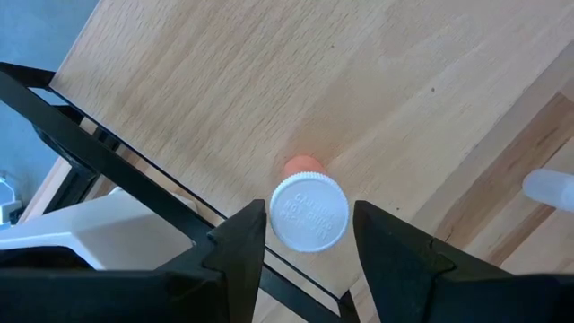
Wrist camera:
Question: If I tell you to grab whichever is farther right in the image, which do you take, the white cap at pixel (309, 205) or the white bottle at pixel (547, 184)?
Answer: the white bottle

Question: Should a hand pushing the white bottle at pixel (547, 184) toward the gripper rest on its right side, camera's view?
Answer: yes

